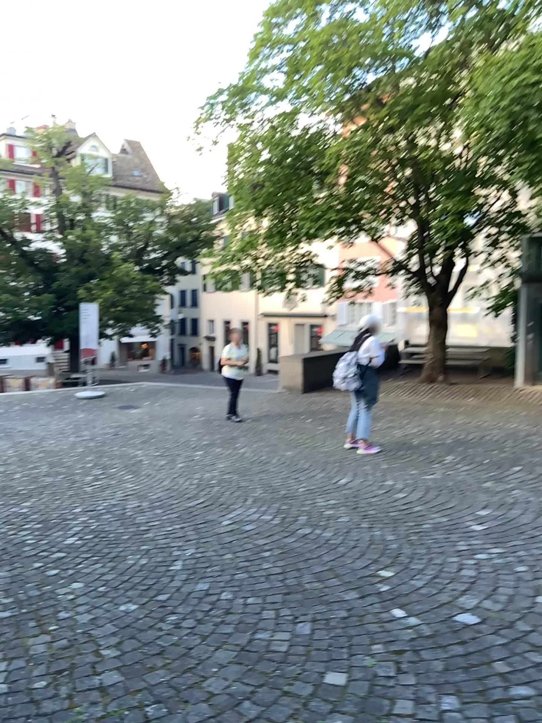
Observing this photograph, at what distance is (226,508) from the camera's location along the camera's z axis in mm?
4609

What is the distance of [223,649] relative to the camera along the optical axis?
2523 millimetres

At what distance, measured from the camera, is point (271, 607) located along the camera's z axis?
2.88m

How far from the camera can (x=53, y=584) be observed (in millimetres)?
3287

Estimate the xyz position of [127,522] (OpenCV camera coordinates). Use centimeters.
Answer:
(-102, 121, 433)

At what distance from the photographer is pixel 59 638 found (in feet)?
8.81

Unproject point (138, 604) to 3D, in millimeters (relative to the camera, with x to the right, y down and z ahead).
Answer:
(-648, 1236, 2980)

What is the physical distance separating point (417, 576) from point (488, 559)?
1.53ft

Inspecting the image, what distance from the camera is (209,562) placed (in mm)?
3516

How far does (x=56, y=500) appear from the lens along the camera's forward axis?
4969mm

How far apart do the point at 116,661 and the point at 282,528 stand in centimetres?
176

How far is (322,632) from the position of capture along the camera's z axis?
2.62m

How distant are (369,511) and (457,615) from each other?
1652 mm

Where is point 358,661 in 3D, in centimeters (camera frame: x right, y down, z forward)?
(35, 121, 238)

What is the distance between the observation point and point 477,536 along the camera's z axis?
12.1 ft
